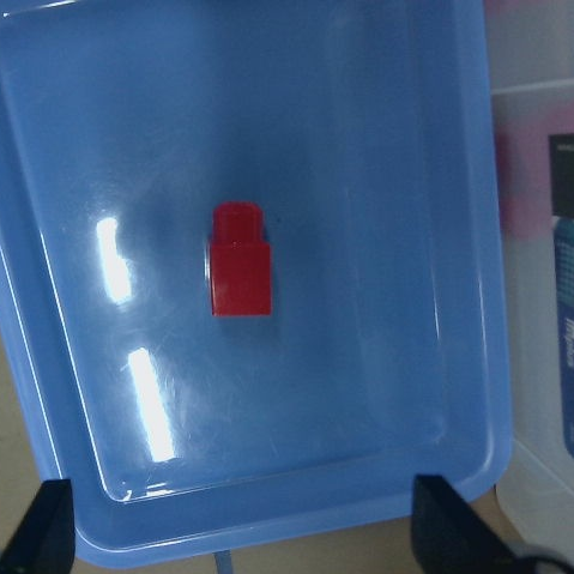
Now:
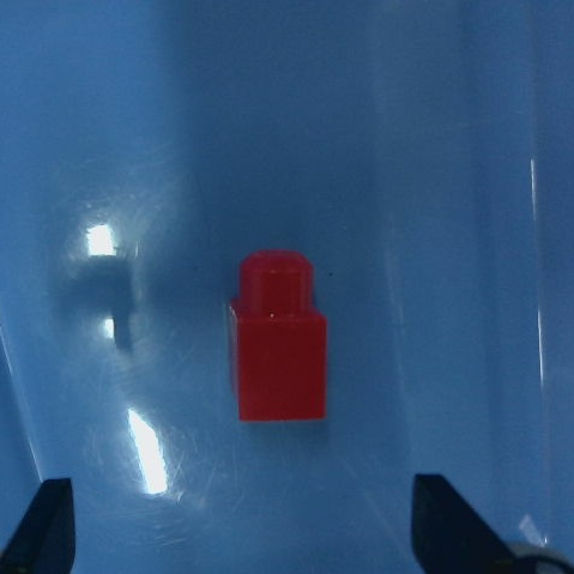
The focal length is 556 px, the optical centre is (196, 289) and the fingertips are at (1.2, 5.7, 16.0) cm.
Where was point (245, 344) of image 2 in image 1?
[215, 262]
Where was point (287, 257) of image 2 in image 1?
[245, 205]
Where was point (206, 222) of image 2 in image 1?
[191, 183]
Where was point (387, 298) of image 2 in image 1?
[319, 238]
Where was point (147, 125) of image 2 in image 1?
[151, 115]
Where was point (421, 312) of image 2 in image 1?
[342, 248]
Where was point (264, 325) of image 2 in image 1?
[228, 249]
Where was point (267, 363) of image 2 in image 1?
[231, 275]
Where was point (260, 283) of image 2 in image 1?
[226, 221]
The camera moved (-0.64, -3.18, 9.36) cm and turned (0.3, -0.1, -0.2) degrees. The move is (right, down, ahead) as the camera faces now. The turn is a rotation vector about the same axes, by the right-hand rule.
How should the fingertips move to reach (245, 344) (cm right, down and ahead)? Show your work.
Same point in image 1: (215, 262)
Lens distortion: small
Corrected for the turn = (215, 262) rotated by (-0.3, 0.1, 0.2) degrees = (216, 265)
Shift in y = 265 - 344 = -79 px
Pixels from centre = 265 - 289 = -24 px
Depth = (focal length * move down - pixels from centre * move ahead) / shift = (556 * (-3.18) - (-24) * 9.36) / (-79) = (-1768.08 - (-224.64)) / (-79) = -1543.44 / (-79) = 19.5 cm
Right of the camera = (x - centre x) * depth / focal length = (245 - 196) * 19.5 / 556 = 1.7 cm
Down from the camera = (y - centre y) * depth / focal length = (344 - 289) * 19.5 / 556 = 1.9 cm
From the fingertips = (right, down, depth) - fingertips = (1.7, 1.9, 19.5) - (1.2, 5.7, 16.0) = (0.5, -3.8, 3.5) cm
Would the fingertips close on that exact spot? no
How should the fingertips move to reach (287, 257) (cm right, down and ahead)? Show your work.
Same point in image 1: (245, 205)
Lens distortion: small
Corrected for the turn = (245, 205) rotated by (-0.3, 0.1, 0.2) degrees = (246, 208)
Shift in y = 208 - 257 = -49 px
Pixels from centre = 208 - 289 = -81 px
Depth = (focal length * move down - pixels from centre * move ahead) / shift = (556 * (-3.18) - (-81) * 9.36) / (-49) = (-1768.08 - (-758.16)) / (-49) = -1009.92 / (-49) = 20.6 cm
Right of the camera = (x - centre x) * depth / focal length = (287 - 196) * 20.6 / 556 = 3.4 cm
Down from the camera = (y - centre y) * depth / focal length = (257 - 289) * 20.6 / 556 = -1.2 cm
From the fingertips = (right, down, depth) - fingertips = (3.4, -1.2, 20.6) - (1.2, 5.7, 16.0) = (2.2, -6.9, 4.6) cm
Would the fingertips close on that exact spot? no
